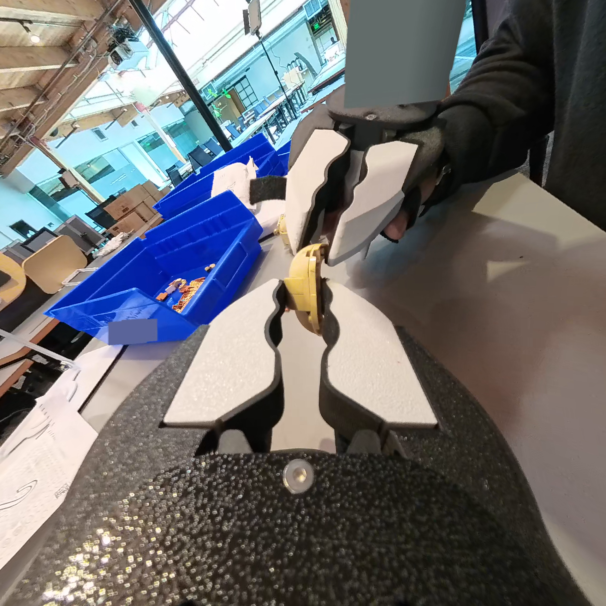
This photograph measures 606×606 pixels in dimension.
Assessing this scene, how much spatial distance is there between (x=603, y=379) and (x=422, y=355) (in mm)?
116

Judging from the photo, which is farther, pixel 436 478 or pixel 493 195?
pixel 493 195

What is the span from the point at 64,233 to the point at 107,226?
0.329 m

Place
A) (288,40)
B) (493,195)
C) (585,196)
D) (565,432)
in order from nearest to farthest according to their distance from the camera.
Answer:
1. (565,432)
2. (585,196)
3. (493,195)
4. (288,40)

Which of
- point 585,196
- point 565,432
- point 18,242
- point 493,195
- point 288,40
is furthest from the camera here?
point 288,40

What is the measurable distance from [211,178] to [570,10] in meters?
0.552

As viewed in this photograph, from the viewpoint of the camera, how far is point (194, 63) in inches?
194.57

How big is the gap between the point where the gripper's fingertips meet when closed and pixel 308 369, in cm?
9.7

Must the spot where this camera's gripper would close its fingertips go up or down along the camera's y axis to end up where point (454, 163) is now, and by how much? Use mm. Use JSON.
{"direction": "up", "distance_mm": 126}

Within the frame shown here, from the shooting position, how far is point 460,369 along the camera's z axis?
0.512 ft

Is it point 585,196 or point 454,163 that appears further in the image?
point 454,163

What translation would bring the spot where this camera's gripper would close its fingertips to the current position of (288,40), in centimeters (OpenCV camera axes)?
(-27.5, -503.6, 474.7)

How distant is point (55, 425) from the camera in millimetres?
320

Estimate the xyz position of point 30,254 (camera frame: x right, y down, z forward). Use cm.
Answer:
(-227.8, -40.7, 212.3)

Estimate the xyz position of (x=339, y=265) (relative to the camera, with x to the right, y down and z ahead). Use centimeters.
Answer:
(4.2, -4.2, 29.1)

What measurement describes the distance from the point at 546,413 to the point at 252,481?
0.150 metres

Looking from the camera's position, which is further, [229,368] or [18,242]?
[18,242]

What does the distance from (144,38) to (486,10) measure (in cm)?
642.4

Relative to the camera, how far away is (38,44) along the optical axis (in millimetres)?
4086

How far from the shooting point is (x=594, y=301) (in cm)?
14.6

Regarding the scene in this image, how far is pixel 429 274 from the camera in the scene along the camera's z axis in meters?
0.219

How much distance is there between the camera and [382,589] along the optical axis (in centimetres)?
3.7

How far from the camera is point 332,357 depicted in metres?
0.080

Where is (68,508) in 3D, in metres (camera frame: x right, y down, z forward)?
(-0.045, 0.039, 0.048)

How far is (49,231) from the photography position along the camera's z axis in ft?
6.757

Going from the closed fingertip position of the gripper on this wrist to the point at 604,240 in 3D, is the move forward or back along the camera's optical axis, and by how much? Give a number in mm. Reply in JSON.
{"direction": "forward", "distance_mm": 23}

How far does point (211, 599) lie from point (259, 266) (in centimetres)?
37.1
